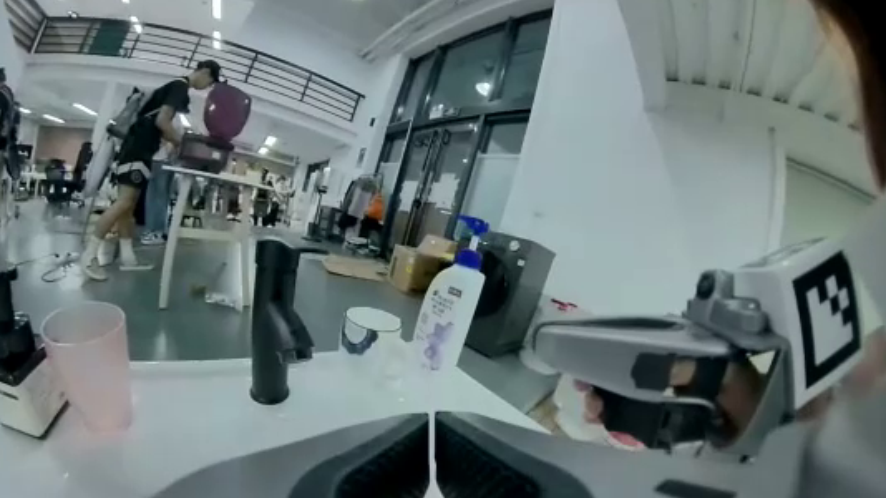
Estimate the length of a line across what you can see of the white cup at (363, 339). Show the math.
Actual size: about 8.1 cm
Edges: (340, 337), (404, 345)
Size in pixels = sqrt((404 - 340)^2 + (345 - 337)^2) = 64 px
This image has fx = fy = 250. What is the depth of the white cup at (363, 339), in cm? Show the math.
Distance = focal length * actual size / size in pixels = 250 * 8.1 / 64 = 31.6 cm
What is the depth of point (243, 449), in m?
0.177
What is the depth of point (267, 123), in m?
4.361
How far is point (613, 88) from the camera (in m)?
1.653
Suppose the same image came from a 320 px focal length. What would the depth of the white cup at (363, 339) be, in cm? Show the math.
Distance = focal length * actual size / size in pixels = 320 * 8.1 / 64 = 40.5 cm
